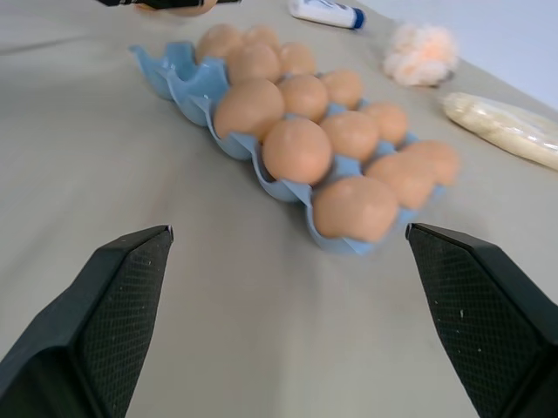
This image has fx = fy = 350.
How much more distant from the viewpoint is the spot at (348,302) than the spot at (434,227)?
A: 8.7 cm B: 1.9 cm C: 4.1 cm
A
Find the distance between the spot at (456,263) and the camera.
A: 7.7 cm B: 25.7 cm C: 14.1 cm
A
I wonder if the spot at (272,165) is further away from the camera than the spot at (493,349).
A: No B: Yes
B
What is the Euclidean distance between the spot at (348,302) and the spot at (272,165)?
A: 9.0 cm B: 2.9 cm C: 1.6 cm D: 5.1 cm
A
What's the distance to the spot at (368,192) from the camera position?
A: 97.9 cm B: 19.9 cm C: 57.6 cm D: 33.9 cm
B
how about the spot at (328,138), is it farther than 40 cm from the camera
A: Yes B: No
B
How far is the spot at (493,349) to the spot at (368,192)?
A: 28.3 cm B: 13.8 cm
B
